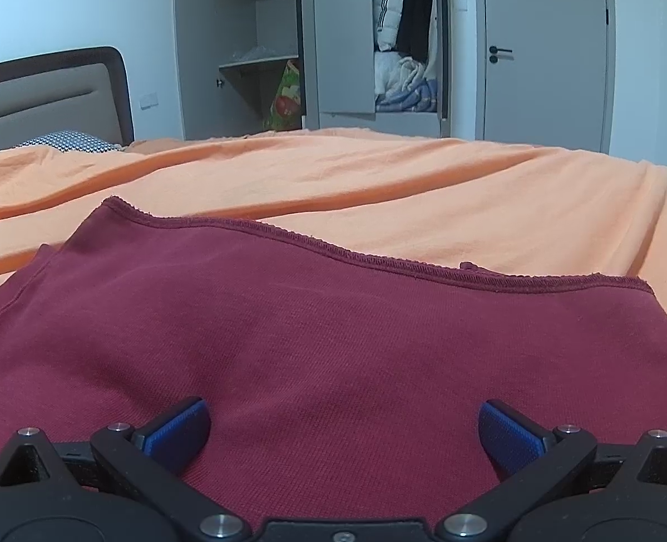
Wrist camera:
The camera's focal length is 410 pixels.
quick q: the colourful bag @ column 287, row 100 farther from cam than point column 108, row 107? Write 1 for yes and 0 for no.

1

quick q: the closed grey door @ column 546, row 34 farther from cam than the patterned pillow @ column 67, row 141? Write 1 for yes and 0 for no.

1

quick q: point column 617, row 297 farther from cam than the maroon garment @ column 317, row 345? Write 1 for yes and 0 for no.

1

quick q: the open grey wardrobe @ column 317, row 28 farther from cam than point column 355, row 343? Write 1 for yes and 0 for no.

1

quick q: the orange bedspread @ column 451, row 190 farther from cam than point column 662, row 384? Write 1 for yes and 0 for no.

1

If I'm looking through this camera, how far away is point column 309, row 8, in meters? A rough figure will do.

About 2.30 m.

